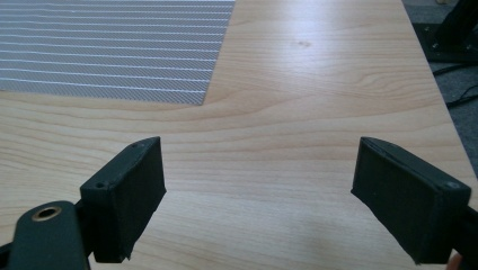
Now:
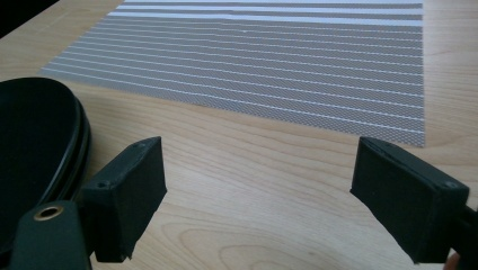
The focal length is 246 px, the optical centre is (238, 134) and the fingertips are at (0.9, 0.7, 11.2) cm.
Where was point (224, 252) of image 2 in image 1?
out of view
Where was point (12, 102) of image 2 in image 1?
out of view
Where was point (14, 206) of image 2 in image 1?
out of view
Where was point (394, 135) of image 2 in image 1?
[180, 97]
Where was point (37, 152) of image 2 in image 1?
out of view
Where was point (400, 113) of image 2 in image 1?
[192, 76]
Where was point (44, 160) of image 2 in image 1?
out of view
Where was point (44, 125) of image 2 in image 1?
out of view
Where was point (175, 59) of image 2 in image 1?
out of view
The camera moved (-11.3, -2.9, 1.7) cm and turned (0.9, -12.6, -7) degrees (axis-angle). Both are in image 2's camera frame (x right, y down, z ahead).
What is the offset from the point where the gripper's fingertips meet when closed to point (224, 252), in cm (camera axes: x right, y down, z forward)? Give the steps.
In image 1: out of view, so can't triangulate
Depth ≈ 15.2 cm
Right of the camera = (x - centre x) × depth / focal length = (224 - 238) × 15.2 / 246 = -0.9 cm
Down from the camera = (y - centre y) × depth / focal length = (252 - 134) × 15.2 / 246 = 7.3 cm
From the fingertips = (right, down, depth) - fingertips = (-0.9, 7.3, 15.2) - (0.9, 0.7, 11.2) = (-1.8, 6.6, 4.0) cm
Between the fingers? no
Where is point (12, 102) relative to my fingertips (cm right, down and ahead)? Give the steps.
In image 1: out of view, so can't triangulate
Depth ≈ 22.8 cm
Right of the camera ≈ -21.1 cm
Down from the camera ≈ -3.0 cm
From the fingertips = (right, down, depth) - fingertips = (-21.1, -3.0, 22.8) - (0.9, 0.7, 11.2) = (-22.0, -3.7, 11.6) cm
Between the fingers? no
